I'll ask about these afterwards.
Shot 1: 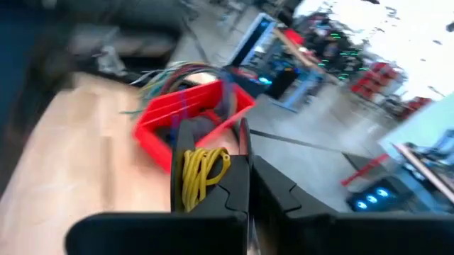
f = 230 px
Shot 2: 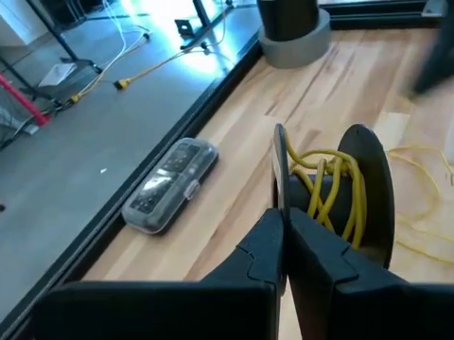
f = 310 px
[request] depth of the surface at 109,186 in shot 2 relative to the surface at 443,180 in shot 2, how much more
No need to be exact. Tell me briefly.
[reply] Something like 1.6 m.
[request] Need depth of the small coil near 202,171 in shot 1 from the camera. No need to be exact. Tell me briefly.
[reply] It's roughly 0.1 m from the lens.
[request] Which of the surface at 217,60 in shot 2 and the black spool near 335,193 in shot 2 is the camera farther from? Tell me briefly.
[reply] The more distant is the surface at 217,60 in shot 2.
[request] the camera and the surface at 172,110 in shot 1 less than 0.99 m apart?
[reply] yes
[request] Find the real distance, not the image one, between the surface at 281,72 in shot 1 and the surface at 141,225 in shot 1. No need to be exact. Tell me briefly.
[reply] About 3.6 m, straight-line.
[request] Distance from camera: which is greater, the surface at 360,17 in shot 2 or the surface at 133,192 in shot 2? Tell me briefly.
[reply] The surface at 360,17 in shot 2.
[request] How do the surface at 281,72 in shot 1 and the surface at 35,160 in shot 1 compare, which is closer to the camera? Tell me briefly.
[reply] I'd say the surface at 35,160 in shot 1.
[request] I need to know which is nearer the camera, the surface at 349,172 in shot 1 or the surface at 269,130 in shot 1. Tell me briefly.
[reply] The surface at 269,130 in shot 1 is closest.
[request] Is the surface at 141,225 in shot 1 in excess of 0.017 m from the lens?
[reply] yes
